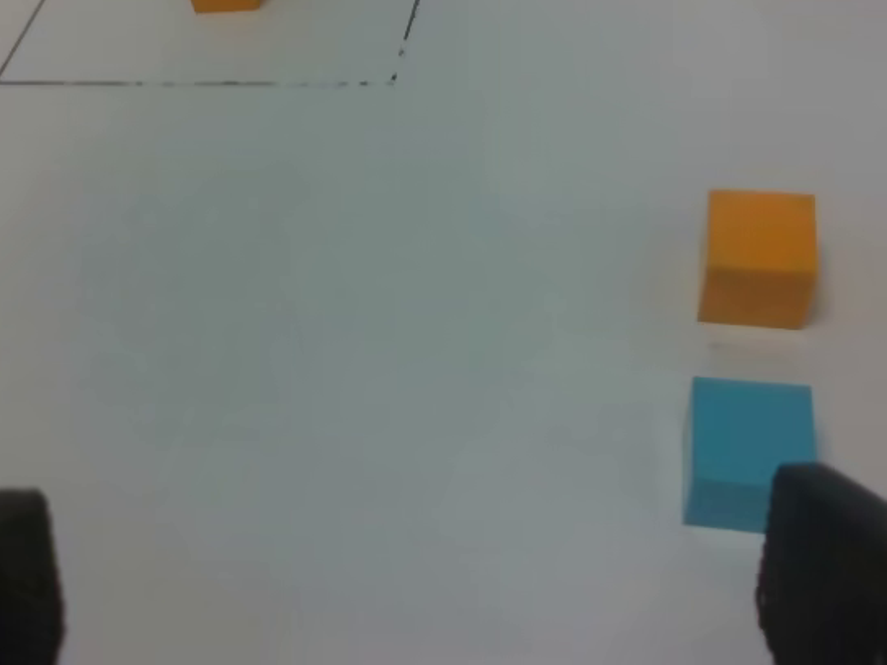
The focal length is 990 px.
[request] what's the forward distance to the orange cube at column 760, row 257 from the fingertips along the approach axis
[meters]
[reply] about 0.239 meters
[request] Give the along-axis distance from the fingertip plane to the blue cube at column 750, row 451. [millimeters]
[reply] about 178 millimeters
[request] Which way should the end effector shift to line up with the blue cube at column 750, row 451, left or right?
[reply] right
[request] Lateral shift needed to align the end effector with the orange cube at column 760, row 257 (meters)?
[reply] 0.149 meters to the right
